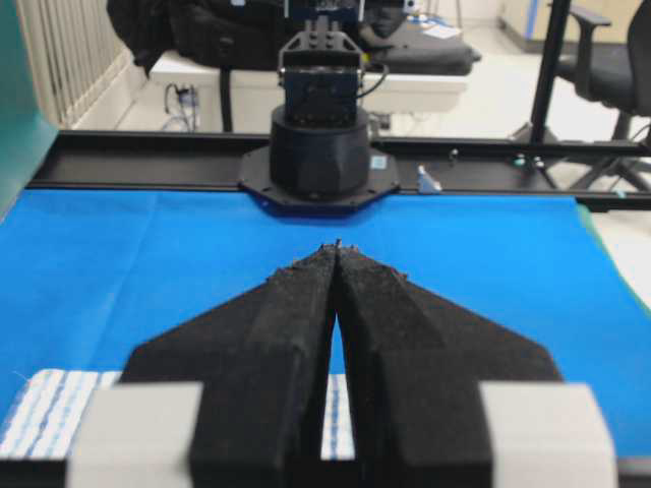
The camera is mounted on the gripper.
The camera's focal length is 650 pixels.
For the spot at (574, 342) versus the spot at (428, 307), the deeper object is the spot at (574, 342).
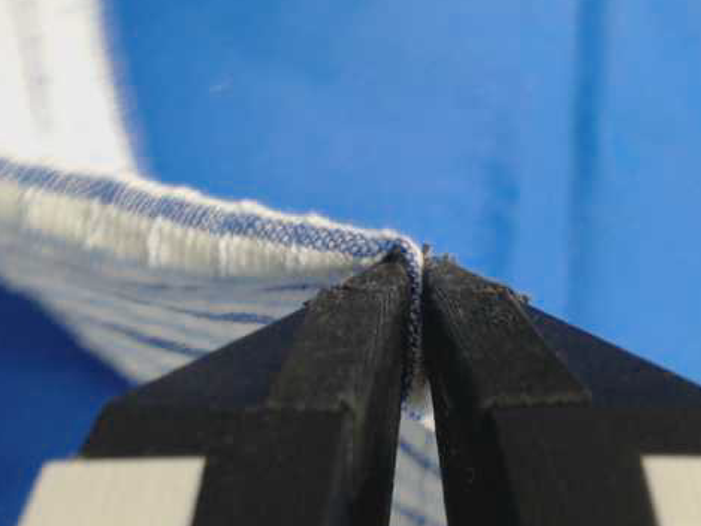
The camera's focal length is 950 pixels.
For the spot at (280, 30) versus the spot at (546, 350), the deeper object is the spot at (280, 30).
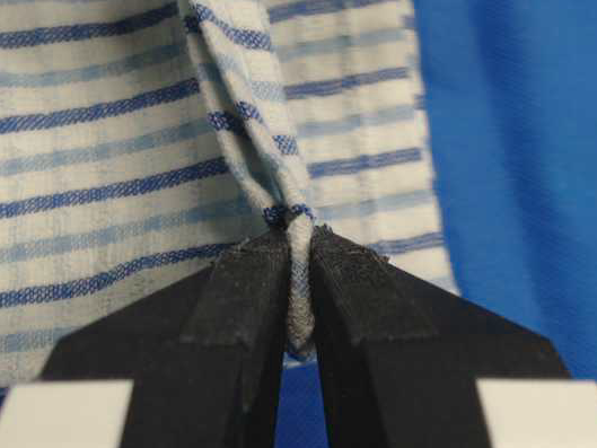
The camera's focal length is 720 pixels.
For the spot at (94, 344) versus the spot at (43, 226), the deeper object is the spot at (43, 226).
